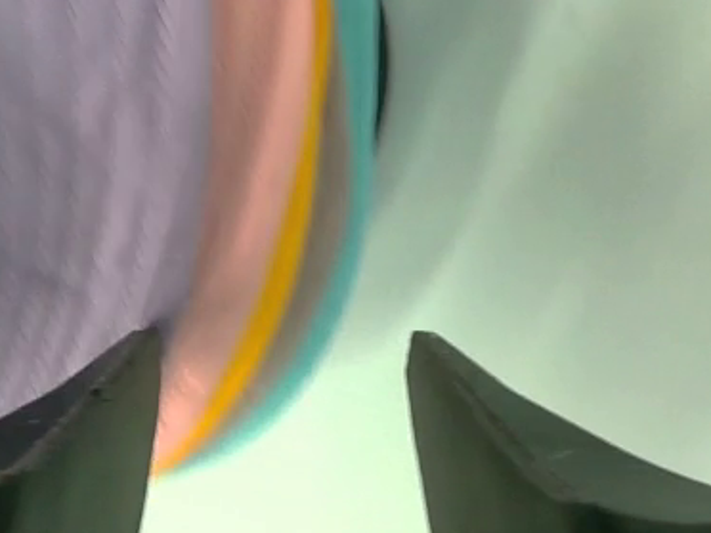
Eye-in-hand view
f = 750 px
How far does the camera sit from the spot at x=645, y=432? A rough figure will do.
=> 0.23m
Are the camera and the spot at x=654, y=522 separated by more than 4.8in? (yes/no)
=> no
